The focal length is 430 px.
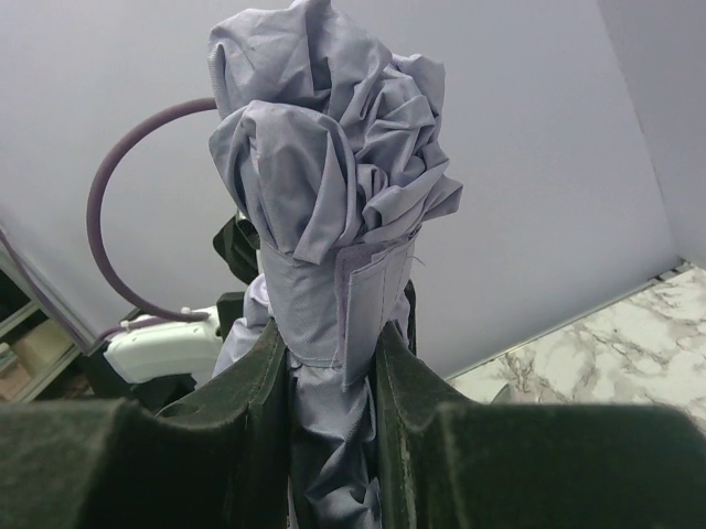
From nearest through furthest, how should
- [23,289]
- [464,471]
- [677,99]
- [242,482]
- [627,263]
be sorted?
[464,471]
[242,482]
[677,99]
[23,289]
[627,263]

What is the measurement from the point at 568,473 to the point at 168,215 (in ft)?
2.534

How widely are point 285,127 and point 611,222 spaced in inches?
32.89

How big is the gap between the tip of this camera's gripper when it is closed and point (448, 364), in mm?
779

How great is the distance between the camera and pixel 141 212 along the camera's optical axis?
71.9 cm

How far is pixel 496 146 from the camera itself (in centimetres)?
71.8

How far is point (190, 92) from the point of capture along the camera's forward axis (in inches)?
25.69

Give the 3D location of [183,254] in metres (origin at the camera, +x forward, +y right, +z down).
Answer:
(0.750, -0.299, -0.022)

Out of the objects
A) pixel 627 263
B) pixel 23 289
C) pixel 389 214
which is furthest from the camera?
pixel 627 263

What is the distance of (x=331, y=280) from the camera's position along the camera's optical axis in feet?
0.319

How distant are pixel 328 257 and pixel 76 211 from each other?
776 millimetres

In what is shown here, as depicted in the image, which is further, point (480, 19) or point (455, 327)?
point (455, 327)

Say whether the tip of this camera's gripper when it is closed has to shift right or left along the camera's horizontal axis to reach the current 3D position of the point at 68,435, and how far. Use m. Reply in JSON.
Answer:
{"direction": "left", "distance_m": 0.016}

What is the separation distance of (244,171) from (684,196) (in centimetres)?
83.1

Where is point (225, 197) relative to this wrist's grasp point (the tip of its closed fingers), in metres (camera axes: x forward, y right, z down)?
(0.566, -0.210, -0.134)

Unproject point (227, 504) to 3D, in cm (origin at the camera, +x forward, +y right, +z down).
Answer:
(6.1, -1.8, 3.4)

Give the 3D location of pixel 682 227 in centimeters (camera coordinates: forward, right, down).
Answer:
(75.1, 57.3, -6.9)

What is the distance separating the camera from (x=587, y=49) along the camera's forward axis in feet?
2.176

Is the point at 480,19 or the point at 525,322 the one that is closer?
the point at 480,19

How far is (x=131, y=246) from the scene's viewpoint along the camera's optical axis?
74.0 centimetres

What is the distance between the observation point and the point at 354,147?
96 millimetres

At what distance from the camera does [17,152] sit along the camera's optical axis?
67.6 cm

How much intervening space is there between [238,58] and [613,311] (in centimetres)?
82.6

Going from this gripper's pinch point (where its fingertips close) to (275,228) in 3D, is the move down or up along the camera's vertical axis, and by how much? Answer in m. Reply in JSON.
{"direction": "up", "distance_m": 0.028}

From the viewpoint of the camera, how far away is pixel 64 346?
1774 mm

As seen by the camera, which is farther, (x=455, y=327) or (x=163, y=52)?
(x=455, y=327)

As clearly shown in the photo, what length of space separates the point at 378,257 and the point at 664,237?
0.891 m
